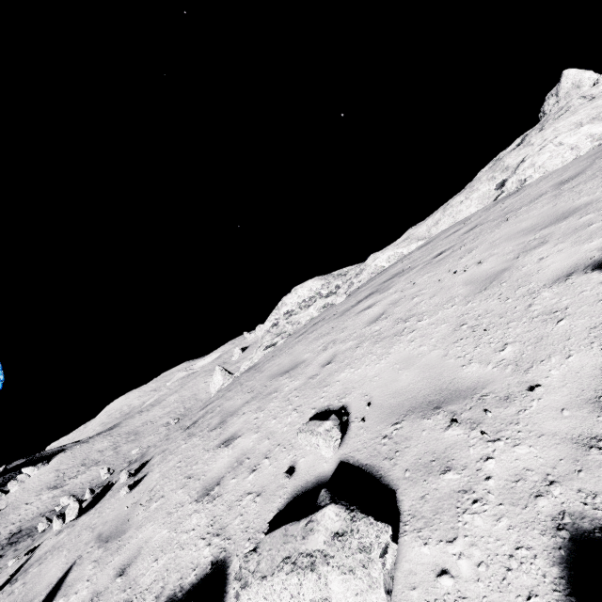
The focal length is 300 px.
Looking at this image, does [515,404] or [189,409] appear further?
[189,409]

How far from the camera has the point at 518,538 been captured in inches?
71.9

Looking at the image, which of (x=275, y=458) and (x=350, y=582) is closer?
(x=350, y=582)

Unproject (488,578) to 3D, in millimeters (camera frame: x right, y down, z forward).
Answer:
(1098, 1620, 1761)

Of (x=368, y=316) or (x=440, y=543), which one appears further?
(x=368, y=316)

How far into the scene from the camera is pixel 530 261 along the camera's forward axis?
14.5 ft

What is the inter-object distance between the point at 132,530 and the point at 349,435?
413cm

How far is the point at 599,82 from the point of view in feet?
49.9

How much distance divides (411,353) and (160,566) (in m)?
4.19

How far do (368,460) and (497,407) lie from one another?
1316 mm

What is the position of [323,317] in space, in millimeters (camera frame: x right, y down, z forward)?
(760, 566, 10344)

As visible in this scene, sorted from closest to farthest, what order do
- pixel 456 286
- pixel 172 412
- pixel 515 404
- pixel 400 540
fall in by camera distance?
pixel 400 540
pixel 515 404
pixel 456 286
pixel 172 412

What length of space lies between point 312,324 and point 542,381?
8100 millimetres

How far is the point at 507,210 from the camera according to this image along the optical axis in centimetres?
750

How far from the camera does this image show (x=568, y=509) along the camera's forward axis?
1.80 m

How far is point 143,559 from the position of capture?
13.2ft

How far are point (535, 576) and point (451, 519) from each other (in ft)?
1.78

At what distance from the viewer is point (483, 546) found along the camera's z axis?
6.24 feet

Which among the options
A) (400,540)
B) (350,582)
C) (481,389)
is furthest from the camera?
(481,389)

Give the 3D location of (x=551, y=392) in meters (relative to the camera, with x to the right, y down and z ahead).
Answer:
(2.07, 0.76, 2.48)

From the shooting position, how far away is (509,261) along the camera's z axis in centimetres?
483

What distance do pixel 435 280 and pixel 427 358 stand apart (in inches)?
104

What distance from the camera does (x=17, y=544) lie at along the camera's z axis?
108 feet
